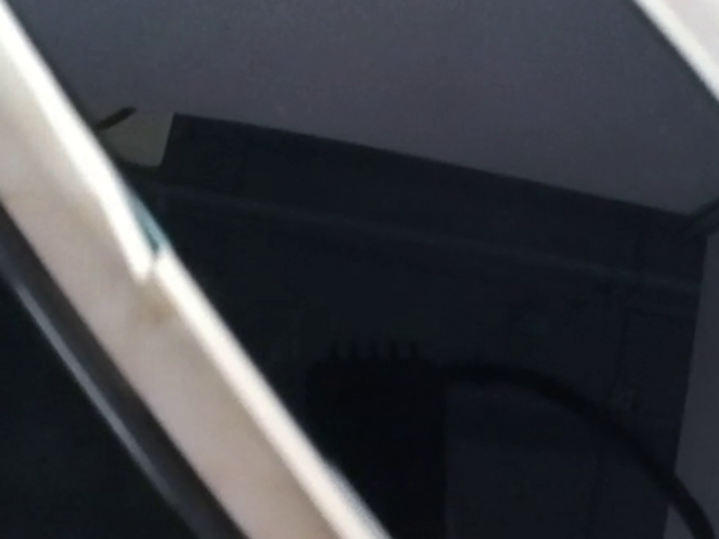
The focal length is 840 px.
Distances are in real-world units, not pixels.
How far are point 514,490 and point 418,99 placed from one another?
4.9 centimetres

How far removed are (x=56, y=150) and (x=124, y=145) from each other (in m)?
0.02

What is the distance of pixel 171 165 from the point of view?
10.2cm

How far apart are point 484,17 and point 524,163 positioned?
20mm

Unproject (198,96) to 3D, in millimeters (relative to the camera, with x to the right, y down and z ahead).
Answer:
(-20, -22, 103)

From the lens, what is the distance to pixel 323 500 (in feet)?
0.31

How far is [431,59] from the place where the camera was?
0.10 metres

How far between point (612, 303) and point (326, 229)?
1.40 inches

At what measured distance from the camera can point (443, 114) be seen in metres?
0.10

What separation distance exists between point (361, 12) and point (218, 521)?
0.07m

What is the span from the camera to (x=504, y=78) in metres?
0.10

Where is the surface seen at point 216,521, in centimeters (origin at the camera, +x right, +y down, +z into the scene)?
(-1.7, 3.0, 9.7)

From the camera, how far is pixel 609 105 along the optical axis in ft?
0.34

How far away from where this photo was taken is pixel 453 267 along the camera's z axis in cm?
9.9

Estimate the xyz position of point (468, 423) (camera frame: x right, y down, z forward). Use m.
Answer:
(0.013, 0.018, 0.096)

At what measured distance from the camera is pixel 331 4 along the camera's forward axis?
4.15 inches

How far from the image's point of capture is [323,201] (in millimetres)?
101
